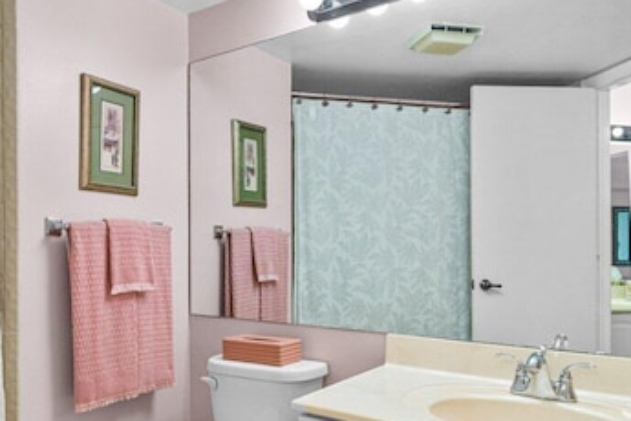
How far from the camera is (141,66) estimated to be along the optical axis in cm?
215

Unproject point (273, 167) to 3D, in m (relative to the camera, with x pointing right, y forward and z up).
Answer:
(-0.17, 2.16, 0.17)

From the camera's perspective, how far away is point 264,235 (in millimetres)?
2166

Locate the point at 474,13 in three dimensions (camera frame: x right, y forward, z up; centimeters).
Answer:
(50, 185, 62)

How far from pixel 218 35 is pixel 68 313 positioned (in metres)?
1.27

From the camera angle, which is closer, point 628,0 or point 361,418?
point 361,418

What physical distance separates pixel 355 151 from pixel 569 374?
39.6 inches

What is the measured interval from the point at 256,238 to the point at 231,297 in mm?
271

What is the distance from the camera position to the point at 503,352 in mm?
1648

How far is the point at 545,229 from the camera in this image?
1.68 metres

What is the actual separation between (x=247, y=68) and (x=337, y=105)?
16.9 inches

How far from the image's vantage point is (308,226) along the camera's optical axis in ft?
6.86

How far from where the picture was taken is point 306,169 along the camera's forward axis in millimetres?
2100

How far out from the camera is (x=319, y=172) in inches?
82.0

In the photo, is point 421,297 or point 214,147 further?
point 214,147

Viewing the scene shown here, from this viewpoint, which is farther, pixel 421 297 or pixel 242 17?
pixel 242 17

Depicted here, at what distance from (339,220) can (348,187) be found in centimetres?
13

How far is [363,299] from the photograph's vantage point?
196 cm

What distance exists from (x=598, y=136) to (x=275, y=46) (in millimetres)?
1171

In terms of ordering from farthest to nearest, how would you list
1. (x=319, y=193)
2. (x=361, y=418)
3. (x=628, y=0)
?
1. (x=319, y=193)
2. (x=628, y=0)
3. (x=361, y=418)

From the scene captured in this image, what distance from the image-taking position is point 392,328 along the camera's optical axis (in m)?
1.87

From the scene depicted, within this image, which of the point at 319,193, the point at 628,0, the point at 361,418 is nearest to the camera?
the point at 361,418

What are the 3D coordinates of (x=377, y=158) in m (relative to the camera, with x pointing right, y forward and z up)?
(0.21, 2.00, 0.18)
